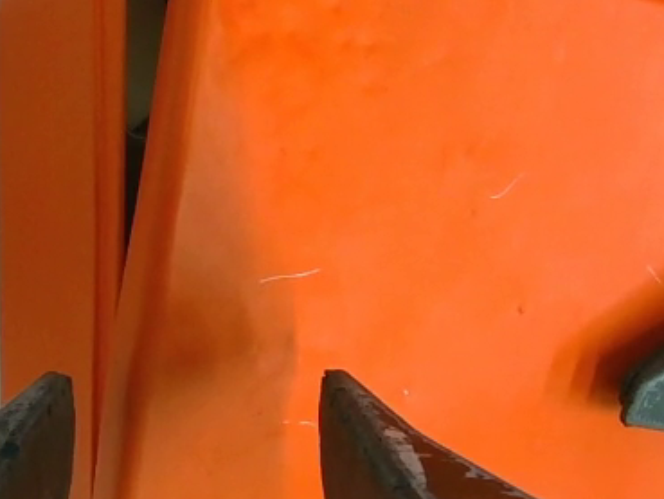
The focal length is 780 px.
Looking at this photo, what's the depth of point [373, 330]? No need to be exact. Don't use digits.
Sixteen centimetres
Q: distance between point [661, 18] and point [438, 323]? No need to be exact. Don't use digits.
Eight centimetres
how far is it point [78, 139] to point [573, 442]
No need to be exact. Don't use digits.
Fourteen centimetres
What's the length of the vector from point [299, 368] to point [373, 330]? No need to be exact. Don't use digits.
Two centimetres
depth check: point [573, 442] vs point [603, 67], which is farther
Point [573, 442]
From the camera, how far is point [661, 18]? No need to be exact. Don't use digits.
Eighteen centimetres
